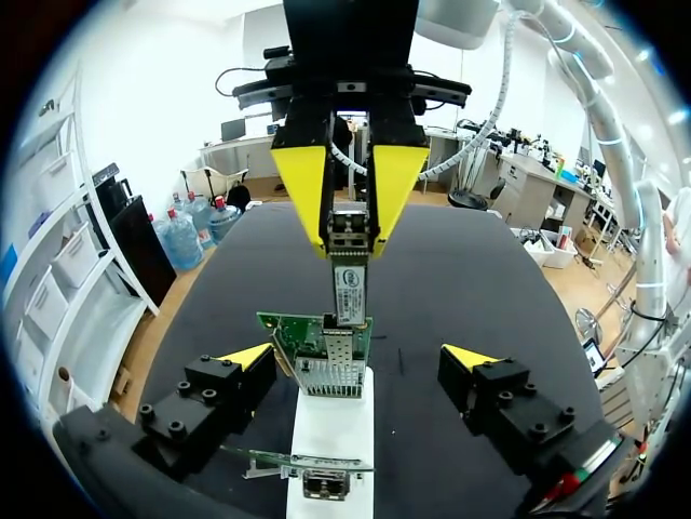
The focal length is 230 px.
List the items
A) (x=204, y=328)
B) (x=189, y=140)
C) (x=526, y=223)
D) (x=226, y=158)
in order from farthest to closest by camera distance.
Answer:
1. (x=226, y=158)
2. (x=189, y=140)
3. (x=526, y=223)
4. (x=204, y=328)

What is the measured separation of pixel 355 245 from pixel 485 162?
2317 millimetres

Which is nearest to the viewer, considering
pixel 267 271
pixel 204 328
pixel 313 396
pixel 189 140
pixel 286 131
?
pixel 286 131

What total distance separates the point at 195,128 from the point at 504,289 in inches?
116.95

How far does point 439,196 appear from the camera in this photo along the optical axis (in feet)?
8.374

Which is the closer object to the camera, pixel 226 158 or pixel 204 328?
pixel 204 328

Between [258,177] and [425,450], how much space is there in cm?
337.0

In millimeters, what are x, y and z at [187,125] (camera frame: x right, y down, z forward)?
(-1821, -1490, 1588)

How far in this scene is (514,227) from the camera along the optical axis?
1.583 m

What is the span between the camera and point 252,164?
2722mm

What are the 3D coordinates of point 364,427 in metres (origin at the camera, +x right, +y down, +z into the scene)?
(0.008, 0.164, 0.185)

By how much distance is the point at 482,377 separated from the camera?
0.216 feet

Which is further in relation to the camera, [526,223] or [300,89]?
[526,223]

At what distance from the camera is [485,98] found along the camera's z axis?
187.9cm

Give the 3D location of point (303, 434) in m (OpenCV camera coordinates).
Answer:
(-0.052, 0.169, 0.176)

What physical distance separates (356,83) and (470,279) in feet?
1.121

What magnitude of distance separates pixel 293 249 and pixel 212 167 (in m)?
2.816

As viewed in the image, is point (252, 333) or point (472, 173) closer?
point (252, 333)

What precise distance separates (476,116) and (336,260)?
9.912 feet

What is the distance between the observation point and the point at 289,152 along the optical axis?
0.106m

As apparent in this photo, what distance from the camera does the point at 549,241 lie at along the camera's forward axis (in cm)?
143.1

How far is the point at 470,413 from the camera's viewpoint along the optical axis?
67 millimetres

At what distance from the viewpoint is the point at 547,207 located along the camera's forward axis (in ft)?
4.603
